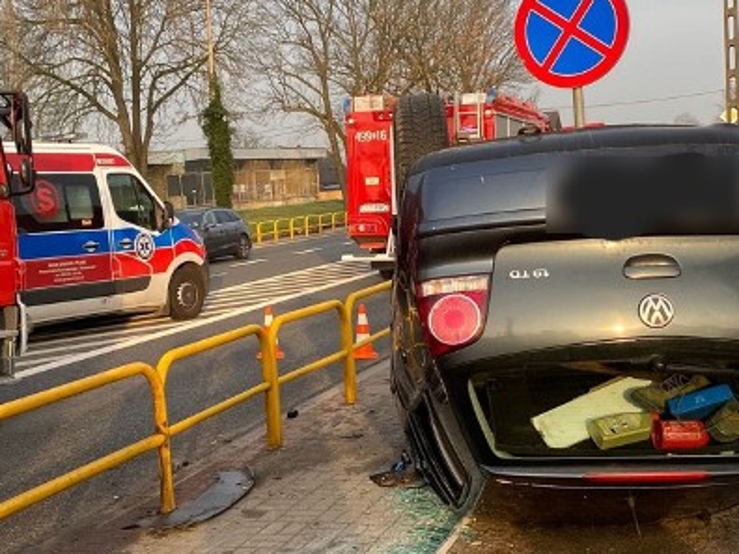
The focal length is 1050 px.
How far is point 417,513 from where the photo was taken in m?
5.02

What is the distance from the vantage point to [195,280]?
48.0 feet

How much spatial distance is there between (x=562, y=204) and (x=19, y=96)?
5593 millimetres

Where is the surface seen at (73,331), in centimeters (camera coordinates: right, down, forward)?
(-388, 71, 1362)

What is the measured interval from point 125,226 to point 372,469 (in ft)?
27.0

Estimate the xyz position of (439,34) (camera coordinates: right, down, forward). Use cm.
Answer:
(293, -1020, 4430)

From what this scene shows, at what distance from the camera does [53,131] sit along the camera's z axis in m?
33.4

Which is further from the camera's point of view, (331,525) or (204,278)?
(204,278)

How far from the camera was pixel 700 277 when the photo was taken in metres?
3.46

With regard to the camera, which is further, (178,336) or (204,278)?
(204,278)

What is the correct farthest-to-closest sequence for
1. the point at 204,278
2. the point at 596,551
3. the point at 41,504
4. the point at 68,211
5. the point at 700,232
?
the point at 204,278 > the point at 68,211 > the point at 41,504 > the point at 596,551 > the point at 700,232

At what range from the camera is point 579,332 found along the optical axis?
11.3ft

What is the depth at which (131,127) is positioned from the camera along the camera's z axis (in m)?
35.5

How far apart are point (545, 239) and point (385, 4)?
42293mm

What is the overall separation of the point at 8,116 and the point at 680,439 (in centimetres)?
605

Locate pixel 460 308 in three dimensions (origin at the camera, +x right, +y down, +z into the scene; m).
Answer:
(0.30, 0.11, 3.52)

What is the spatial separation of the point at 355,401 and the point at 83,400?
2.55 m

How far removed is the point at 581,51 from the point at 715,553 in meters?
3.55

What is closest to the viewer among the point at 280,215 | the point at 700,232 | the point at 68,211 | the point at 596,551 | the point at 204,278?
the point at 700,232

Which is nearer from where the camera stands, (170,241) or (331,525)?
(331,525)

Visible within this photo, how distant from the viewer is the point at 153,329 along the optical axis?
13.6 meters

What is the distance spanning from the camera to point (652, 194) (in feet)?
11.6

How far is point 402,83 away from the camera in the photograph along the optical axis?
44.5 meters
